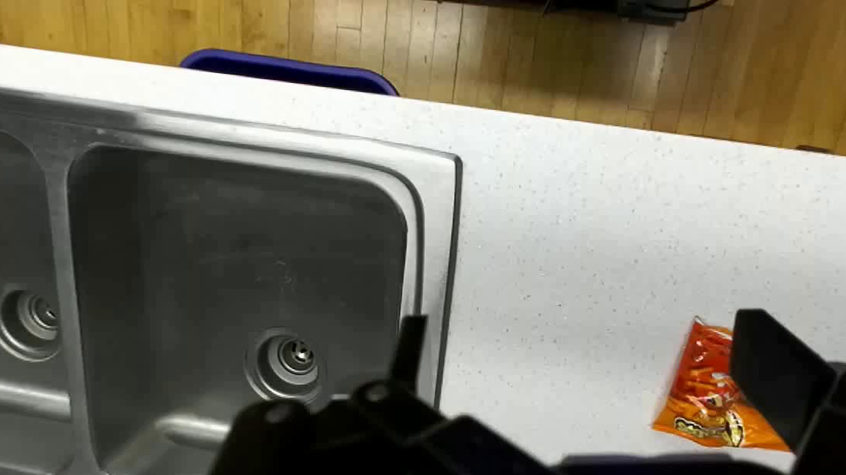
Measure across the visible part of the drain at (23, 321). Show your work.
True size ≈ 10.0 cm
Endpoints: (23, 290), (23, 360)
Size in the image = 360 - 290 = 70 px
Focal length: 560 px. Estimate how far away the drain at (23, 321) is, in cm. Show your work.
Depth = focal length * true size / size in the image = 560 * 10.0 / 70 = 80.0 cm
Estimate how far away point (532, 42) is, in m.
1.531
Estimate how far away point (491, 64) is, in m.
1.560
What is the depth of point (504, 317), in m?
0.549
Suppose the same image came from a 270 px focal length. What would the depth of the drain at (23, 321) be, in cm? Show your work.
Depth = focal length * true size / size in the image = 270 * 10.0 / 70 = 38.6 cm
